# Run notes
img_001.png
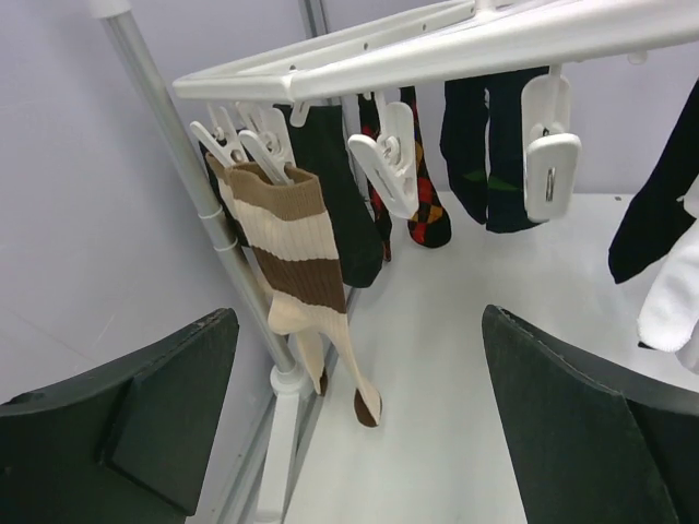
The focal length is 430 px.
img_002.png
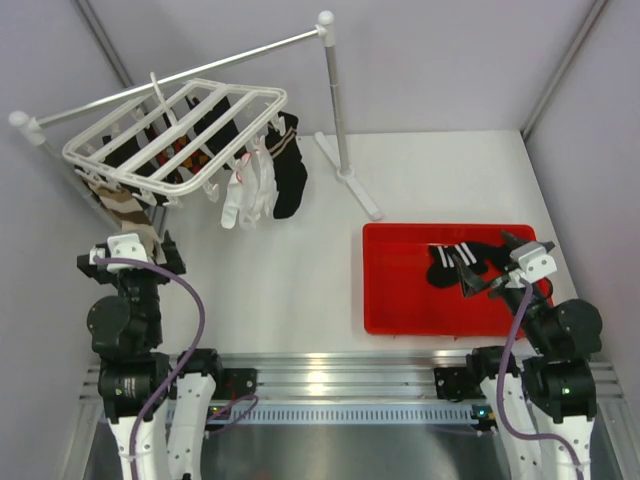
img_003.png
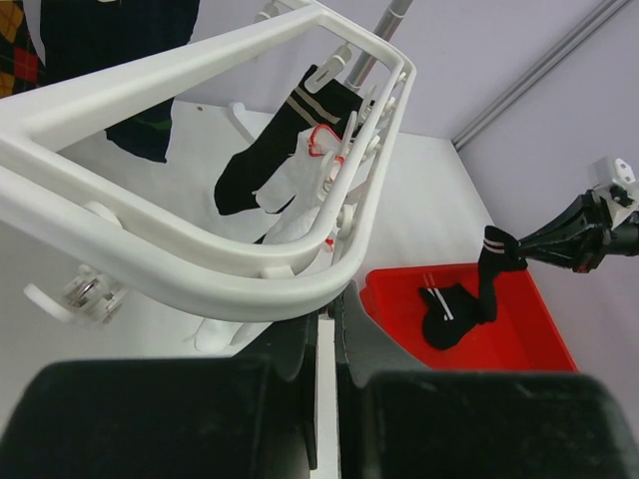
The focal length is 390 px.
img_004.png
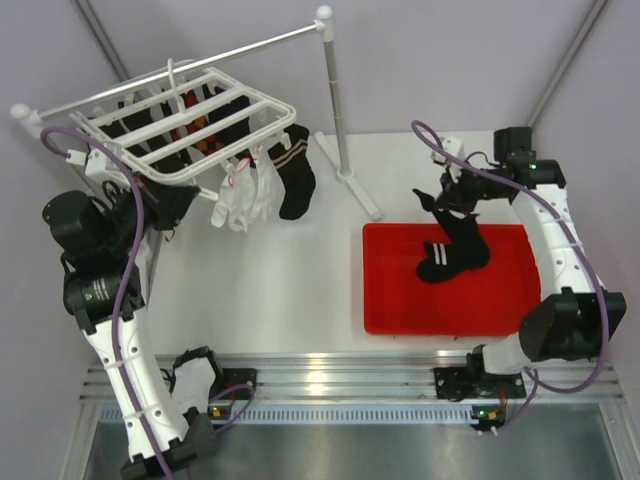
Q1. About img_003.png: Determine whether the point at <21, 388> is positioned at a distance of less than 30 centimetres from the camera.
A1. no

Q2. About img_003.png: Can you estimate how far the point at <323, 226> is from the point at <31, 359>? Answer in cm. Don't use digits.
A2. forty-five centimetres

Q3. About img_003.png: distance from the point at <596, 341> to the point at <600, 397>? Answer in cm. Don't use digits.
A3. ninety-five centimetres

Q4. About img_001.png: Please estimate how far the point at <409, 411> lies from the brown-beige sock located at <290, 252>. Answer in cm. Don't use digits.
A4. twenty-nine centimetres

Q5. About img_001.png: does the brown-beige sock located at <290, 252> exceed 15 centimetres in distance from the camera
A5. yes

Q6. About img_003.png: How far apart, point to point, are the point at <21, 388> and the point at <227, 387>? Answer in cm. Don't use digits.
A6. fifty-one centimetres

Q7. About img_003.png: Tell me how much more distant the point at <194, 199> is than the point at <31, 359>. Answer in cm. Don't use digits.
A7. nineteen centimetres

